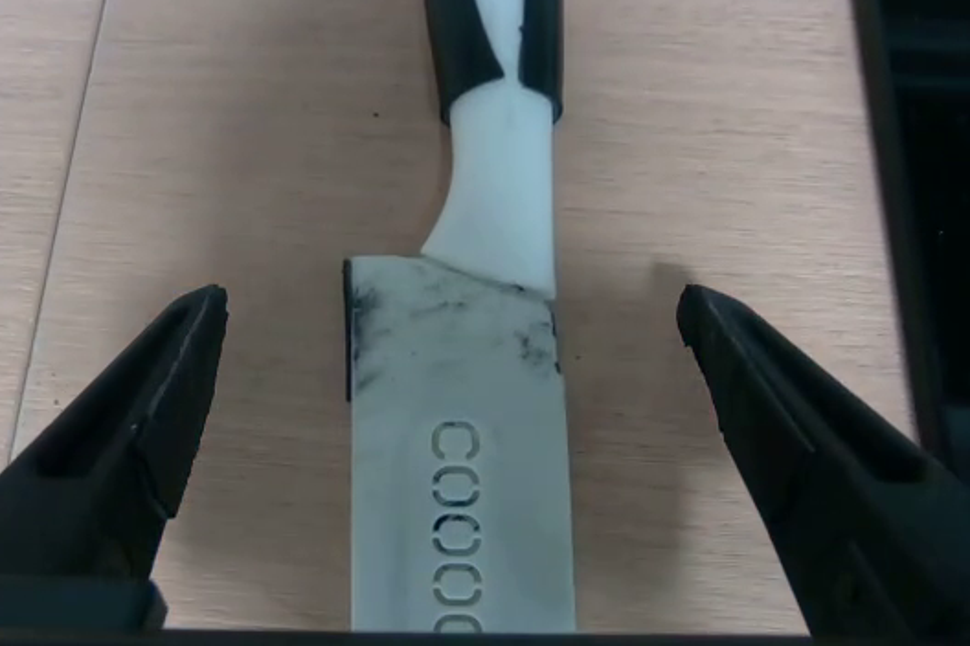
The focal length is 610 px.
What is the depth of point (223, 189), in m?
0.146
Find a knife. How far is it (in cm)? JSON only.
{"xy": [462, 556], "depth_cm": 11.2}
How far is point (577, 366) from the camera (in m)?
0.135
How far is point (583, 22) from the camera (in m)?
0.159
